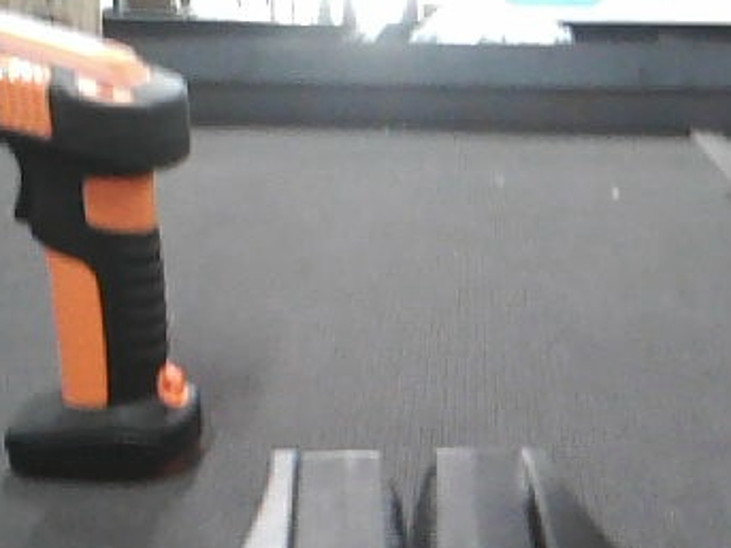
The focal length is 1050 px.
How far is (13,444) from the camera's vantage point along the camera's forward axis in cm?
43.6

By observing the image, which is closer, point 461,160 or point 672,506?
point 672,506

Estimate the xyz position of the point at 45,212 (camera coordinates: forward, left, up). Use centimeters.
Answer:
(40.6, 12.1, 2.4)

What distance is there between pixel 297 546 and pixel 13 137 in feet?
1.045

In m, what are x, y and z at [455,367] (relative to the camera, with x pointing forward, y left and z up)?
(0.533, -0.045, -0.047)

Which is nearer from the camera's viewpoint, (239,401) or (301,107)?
(239,401)

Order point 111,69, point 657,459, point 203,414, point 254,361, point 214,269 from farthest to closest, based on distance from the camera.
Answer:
point 214,269 → point 254,361 → point 203,414 → point 657,459 → point 111,69

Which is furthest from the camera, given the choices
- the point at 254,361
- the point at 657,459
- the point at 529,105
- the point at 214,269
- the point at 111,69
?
the point at 529,105

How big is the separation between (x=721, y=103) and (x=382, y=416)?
0.636 m

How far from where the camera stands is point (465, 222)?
0.750 meters

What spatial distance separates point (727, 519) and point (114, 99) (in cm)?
27.7

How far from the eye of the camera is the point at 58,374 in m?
0.531

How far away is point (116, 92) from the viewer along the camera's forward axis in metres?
0.381

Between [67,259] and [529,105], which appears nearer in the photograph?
[67,259]

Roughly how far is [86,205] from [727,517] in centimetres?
27.2

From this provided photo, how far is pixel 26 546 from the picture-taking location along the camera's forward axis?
0.395 metres

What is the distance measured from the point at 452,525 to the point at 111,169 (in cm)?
31.9

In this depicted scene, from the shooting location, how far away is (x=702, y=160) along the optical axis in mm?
892

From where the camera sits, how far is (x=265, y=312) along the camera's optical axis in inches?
23.76

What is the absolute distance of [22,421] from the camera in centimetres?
43.8

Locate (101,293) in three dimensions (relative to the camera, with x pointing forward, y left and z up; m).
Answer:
(0.419, 0.104, -0.007)

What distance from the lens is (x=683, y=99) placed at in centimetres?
98.4

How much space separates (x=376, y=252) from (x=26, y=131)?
33.8 centimetres
